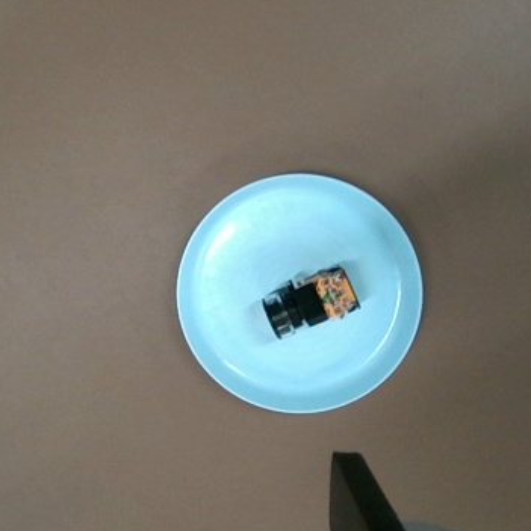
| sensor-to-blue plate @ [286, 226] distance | 18 inches |
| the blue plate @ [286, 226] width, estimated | 7 inches |
